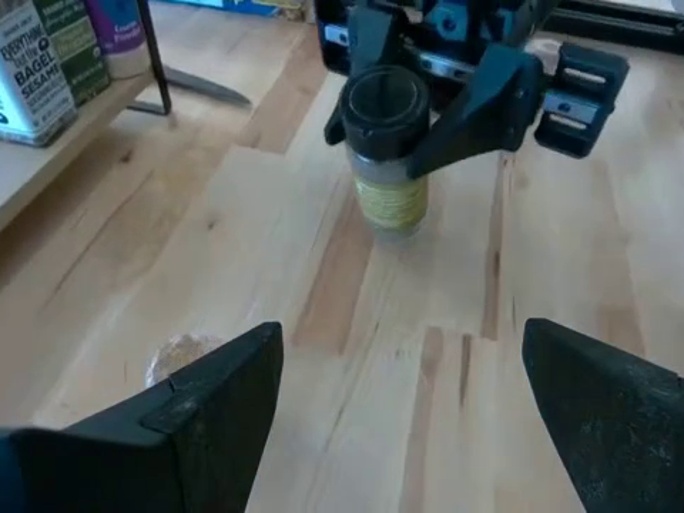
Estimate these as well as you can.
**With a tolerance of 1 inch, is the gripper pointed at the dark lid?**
no

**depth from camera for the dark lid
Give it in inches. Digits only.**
8.3

